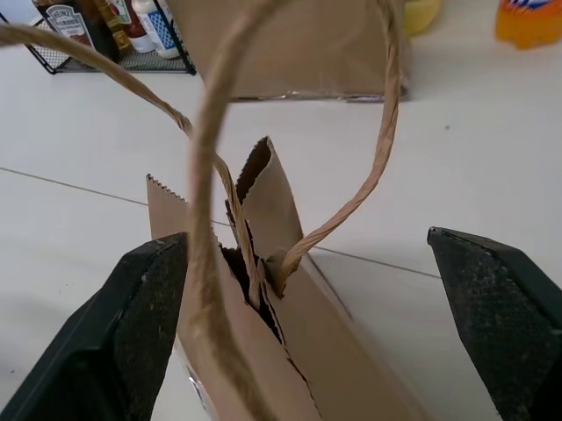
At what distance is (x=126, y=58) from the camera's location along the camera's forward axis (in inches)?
20.71

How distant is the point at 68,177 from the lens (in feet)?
1.286

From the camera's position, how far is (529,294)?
0.063 metres

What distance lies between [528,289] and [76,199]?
1.309 feet

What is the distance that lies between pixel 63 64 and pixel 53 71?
21 millimetres

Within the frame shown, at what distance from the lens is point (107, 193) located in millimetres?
359

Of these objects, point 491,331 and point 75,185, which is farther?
point 75,185

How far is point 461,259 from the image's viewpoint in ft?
0.280

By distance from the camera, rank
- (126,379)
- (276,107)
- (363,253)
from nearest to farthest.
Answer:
(126,379) < (363,253) < (276,107)

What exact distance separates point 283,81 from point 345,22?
0.088 m

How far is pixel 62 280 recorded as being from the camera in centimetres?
30.4

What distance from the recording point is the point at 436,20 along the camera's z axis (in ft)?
1.295

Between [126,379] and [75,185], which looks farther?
[75,185]

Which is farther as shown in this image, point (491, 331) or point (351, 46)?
point (351, 46)

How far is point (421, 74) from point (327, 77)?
0.322ft

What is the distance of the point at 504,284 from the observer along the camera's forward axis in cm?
6.9

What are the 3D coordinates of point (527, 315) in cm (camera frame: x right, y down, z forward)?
(4.6, 1.9, 6.3)

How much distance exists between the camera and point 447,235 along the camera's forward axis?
0.308 feet

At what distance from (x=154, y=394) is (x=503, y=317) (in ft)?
0.242

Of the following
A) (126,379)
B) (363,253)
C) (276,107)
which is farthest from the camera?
(276,107)

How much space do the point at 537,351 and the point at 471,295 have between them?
21 mm

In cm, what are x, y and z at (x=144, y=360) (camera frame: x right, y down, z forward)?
(-2.6, 3.0, 6.8)

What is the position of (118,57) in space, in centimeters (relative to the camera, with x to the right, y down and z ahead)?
(-24.4, -23.5, 52.8)
